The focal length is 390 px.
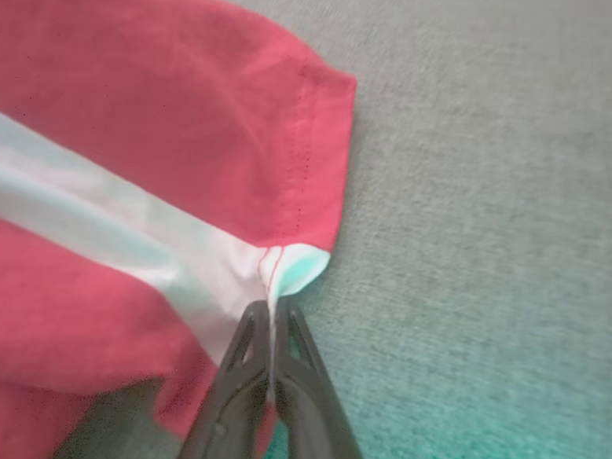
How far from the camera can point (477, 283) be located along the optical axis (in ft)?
0.354

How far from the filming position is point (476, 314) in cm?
10.3

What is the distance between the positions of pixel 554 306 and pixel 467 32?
12.6 centimetres

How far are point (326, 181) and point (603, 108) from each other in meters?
0.099

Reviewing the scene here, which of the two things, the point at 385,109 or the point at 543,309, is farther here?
the point at 385,109

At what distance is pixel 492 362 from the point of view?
0.314ft

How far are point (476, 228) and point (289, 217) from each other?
54 millimetres

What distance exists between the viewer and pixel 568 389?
9.1cm

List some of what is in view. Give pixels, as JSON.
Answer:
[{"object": "garment", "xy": [38, 203]}]

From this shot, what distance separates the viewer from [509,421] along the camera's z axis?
0.088 m

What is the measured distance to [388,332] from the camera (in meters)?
0.103

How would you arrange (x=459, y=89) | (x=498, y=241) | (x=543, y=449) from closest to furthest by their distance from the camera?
(x=543, y=449), (x=498, y=241), (x=459, y=89)

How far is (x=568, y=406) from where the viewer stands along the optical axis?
8.8 cm

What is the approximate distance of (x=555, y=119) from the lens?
0.463 ft

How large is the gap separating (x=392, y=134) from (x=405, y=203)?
0.031m

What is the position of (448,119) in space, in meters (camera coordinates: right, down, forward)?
(0.049, -0.038, 0.146)

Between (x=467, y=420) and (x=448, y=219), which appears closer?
(x=467, y=420)

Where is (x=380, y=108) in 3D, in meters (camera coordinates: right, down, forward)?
(0.027, -0.045, 0.154)
